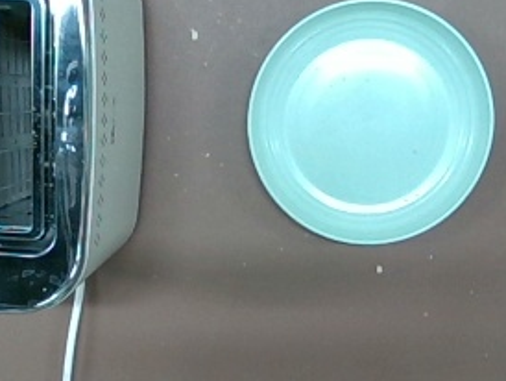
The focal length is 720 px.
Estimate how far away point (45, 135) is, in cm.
43.0
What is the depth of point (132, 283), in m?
0.63
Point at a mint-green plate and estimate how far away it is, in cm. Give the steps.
Position in the image: (372, 97)
Edges: (248, 121), (493, 121)
Apparent size = 493 - 248 = 245 px
True size ≈ 19.9 cm
Depth = focal length × true size / apparent size = 720 × 19.9 / 245 = 58.5 cm
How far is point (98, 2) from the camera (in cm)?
44.2
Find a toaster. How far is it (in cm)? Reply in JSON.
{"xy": [39, 17], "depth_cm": 41.7}
